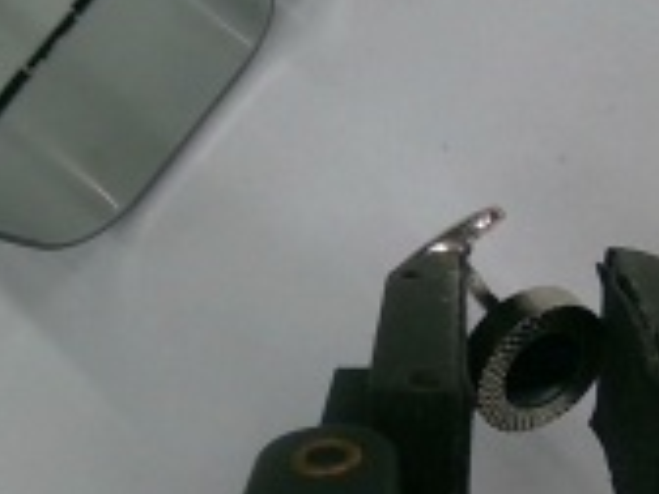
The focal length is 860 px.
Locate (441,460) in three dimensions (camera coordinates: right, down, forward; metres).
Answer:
(0.010, 0.019, 0.072)

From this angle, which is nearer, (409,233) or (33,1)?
(409,233)

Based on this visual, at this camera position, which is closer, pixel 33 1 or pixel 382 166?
pixel 382 166

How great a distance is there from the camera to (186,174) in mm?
165

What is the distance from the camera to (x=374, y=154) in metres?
0.156

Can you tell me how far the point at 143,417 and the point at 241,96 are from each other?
6.1 cm

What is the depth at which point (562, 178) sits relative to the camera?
14.6 centimetres

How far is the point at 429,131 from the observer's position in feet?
0.504

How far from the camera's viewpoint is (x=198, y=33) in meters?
0.166

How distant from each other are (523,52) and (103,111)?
7.8 cm

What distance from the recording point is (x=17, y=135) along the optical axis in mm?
133

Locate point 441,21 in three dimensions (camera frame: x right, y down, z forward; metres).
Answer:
(0.021, -0.041, 0.157)

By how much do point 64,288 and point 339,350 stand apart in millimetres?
54

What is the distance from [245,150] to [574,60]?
0.062 meters

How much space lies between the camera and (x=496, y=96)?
152 millimetres

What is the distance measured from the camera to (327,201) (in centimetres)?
15.7

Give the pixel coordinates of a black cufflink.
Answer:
(531, 362)
